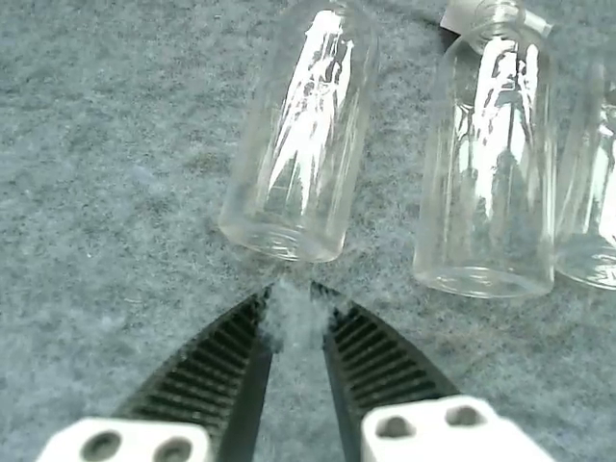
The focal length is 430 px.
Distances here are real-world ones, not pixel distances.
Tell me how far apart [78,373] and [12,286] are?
0.146 feet

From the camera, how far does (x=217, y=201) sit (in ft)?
0.57

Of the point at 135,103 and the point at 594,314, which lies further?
the point at 135,103

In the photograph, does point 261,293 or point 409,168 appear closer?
point 261,293

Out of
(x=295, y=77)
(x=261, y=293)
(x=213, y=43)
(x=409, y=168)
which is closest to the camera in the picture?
(x=261, y=293)

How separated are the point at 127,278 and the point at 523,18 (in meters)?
0.18

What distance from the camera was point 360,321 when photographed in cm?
11.5

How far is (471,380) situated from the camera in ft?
0.49

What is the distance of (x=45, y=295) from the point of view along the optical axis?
164 mm

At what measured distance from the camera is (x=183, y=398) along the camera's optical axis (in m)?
0.09

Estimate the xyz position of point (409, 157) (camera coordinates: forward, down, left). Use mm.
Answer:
(175, -30, -41)

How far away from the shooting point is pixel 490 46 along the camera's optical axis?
15.4cm

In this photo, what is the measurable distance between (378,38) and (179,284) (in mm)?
136

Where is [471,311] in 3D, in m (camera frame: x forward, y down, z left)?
(0.156, 0.029, -0.058)

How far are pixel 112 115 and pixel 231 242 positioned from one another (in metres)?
0.08

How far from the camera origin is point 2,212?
17.5 cm

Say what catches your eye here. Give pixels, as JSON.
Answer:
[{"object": "clear cylindrical bottle", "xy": [297, 134]}]

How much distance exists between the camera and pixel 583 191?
0.550 feet
